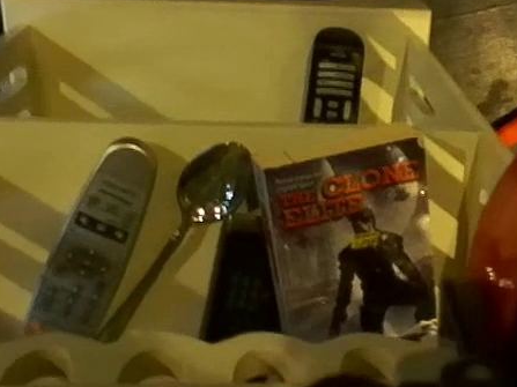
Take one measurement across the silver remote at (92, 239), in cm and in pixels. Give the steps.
Real size ≈ 4.6 cm
Edges: (64, 228), (130, 255)
Size in the image = sqrt((130 - 64)^2 + (255 - 228)^2) = 71 px
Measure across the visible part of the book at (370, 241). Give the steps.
Real size ≈ 11.1 cm
Edges: (270, 250), (430, 236)
Size in the image = sqrt((430 - 270)^2 + (250 - 236)^2) = 161 px
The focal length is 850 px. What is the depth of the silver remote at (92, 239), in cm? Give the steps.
Distance = focal length * real size / size in the image = 850 * 4.6 / 71 = 55.1 cm
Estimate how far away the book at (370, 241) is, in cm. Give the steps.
Distance = focal length * real size / size in the image = 850 * 11.1 / 161 = 58.6 cm
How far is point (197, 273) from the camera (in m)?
0.598
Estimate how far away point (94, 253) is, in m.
0.571
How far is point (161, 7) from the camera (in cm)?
85.6
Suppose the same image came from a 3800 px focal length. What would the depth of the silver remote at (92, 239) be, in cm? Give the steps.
Distance = focal length * real size / size in the image = 3800 * 4.6 / 71 = 246.2 cm
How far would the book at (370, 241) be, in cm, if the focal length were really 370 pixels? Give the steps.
Distance = focal length * real size / size in the image = 370 * 11.1 / 161 = 25.5 cm
